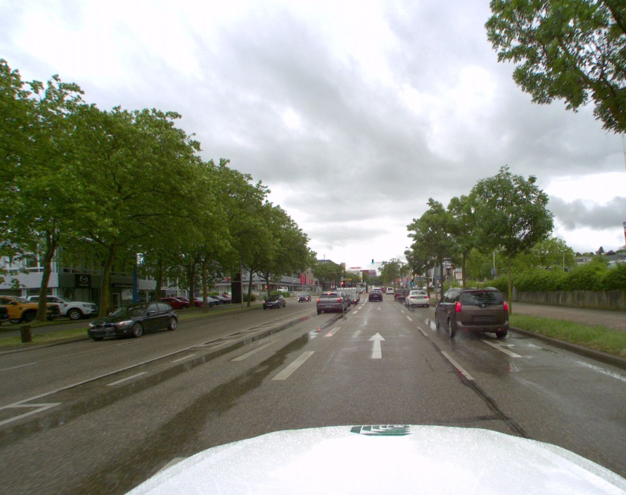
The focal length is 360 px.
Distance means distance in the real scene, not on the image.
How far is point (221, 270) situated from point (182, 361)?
32.5m

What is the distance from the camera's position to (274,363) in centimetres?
778

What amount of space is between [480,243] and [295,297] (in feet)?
216

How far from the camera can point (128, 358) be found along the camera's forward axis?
977 cm

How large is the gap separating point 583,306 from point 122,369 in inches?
837

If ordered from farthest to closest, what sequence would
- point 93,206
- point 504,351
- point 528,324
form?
point 93,206
point 528,324
point 504,351

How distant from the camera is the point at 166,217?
66.2ft

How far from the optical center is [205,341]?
1234 centimetres

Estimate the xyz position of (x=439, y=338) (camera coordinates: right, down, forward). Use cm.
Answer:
(399, 280, 1067)

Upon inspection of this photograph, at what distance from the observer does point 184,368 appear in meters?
7.96

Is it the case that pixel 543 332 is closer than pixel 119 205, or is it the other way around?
pixel 543 332

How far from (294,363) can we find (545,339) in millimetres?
7370

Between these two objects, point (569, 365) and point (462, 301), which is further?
point (462, 301)

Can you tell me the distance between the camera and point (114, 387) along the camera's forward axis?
6658 millimetres

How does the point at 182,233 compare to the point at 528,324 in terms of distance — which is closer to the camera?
the point at 528,324

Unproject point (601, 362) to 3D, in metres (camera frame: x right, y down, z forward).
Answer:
(5.82, 2.26, 6.25)

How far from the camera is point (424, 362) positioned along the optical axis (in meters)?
7.05

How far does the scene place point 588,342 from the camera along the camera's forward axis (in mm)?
7613

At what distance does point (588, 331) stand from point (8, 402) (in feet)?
38.7

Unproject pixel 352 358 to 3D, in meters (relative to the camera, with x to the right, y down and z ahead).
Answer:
(0.91, 2.46, 7.87)

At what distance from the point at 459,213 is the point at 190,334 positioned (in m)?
18.7

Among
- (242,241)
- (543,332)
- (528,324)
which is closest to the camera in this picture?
(543,332)

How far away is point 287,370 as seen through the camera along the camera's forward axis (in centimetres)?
699
